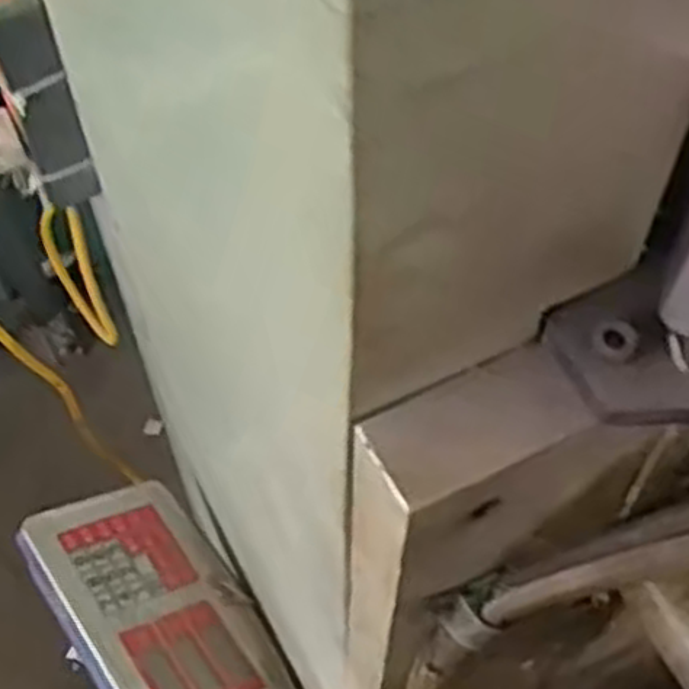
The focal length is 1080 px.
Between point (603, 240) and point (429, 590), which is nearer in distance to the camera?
point (603, 240)

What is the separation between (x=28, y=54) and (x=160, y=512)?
1.541ft

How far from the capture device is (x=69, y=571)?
2.742 ft

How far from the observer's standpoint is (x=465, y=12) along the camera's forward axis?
0.629ft

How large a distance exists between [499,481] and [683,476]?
105 mm

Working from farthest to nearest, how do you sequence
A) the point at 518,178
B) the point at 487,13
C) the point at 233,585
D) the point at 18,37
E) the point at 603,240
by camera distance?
the point at 233,585, the point at 18,37, the point at 603,240, the point at 518,178, the point at 487,13

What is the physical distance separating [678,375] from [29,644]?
3.792 ft

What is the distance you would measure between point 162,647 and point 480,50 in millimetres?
708

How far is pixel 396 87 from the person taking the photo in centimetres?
19.8

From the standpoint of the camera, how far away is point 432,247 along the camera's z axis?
0.26 meters

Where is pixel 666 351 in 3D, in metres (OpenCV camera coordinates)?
(0.090, 0.002, 0.307)

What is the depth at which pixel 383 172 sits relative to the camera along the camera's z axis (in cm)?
21.9

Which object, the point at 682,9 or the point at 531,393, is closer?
the point at 682,9

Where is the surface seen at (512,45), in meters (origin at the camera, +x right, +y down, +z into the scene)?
(0.031, -0.056, 0.205)

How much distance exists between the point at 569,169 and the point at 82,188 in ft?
1.47

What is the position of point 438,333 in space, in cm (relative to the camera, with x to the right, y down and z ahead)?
(2.5, -0.3, 29.6)

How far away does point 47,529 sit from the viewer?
85.1 centimetres

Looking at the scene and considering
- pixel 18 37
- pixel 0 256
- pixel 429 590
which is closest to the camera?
pixel 429 590

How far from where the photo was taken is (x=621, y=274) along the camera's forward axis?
31.2 cm

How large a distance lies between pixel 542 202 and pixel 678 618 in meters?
0.28

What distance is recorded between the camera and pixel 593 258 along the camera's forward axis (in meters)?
0.30

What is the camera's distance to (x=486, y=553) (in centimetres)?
37.8
